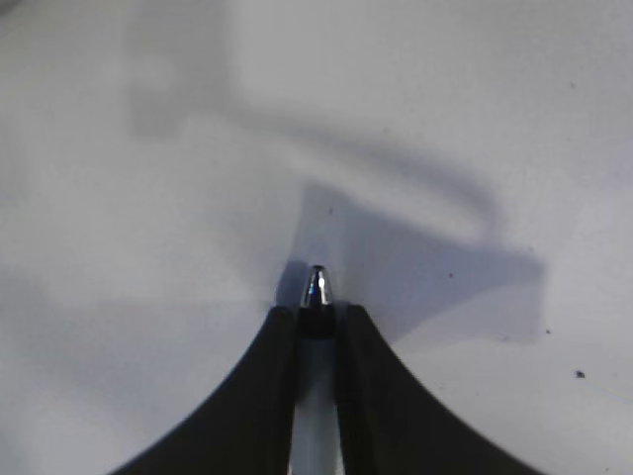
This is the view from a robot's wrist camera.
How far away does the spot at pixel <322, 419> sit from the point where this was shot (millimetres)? About 116 mm.
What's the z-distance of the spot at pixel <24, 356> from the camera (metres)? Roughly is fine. About 0.13 m.
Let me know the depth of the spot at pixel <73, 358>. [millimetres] About 132 mm.
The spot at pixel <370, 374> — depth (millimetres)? About 86 mm.
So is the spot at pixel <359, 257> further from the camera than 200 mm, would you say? No.
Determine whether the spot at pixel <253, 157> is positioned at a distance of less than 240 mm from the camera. Yes.
